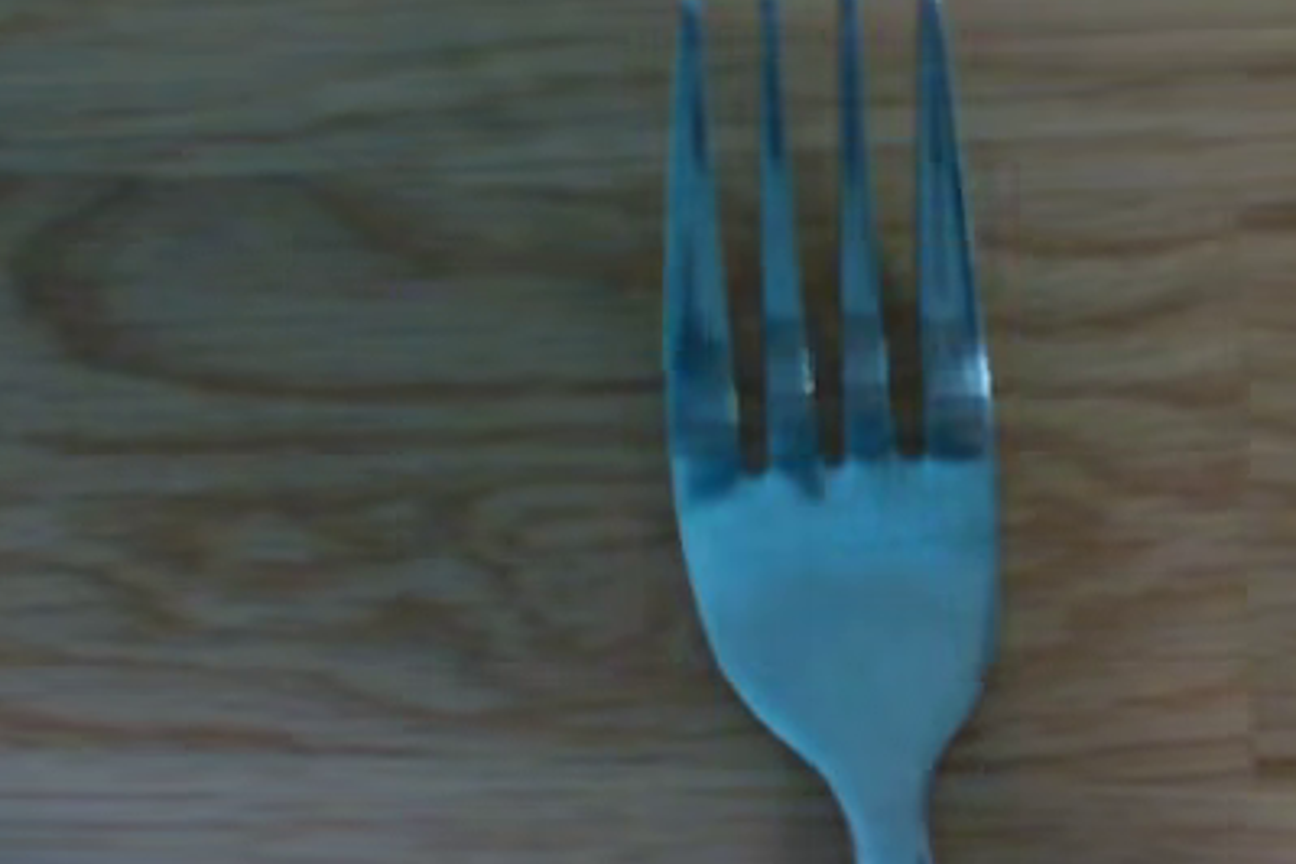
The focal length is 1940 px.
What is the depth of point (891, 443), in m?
0.167
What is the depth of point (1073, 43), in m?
0.176
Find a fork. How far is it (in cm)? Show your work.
Pixel: (846, 576)
Edge pixels: (696, 602), (998, 586)
Apparent size = √((998 - 696)² + (602 - 586)²) = 302 px
True size ≈ 2.5 cm
Depth = focal length · true size / apparent size = 1940 · 2.5 / 302 = 16.1 cm
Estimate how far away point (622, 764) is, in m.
0.164
